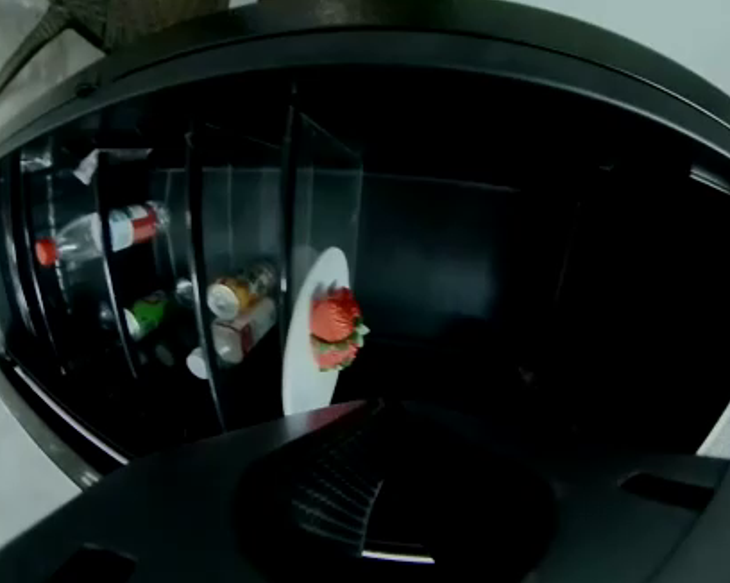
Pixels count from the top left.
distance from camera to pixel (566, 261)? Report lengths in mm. 358 mm.
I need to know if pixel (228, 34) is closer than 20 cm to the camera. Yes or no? Yes.
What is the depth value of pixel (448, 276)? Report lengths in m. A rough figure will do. 0.39 m.
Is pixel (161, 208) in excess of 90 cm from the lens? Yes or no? No.
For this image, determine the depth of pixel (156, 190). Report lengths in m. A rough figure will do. 0.41 m.
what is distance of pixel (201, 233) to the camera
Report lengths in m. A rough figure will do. 0.17 m.
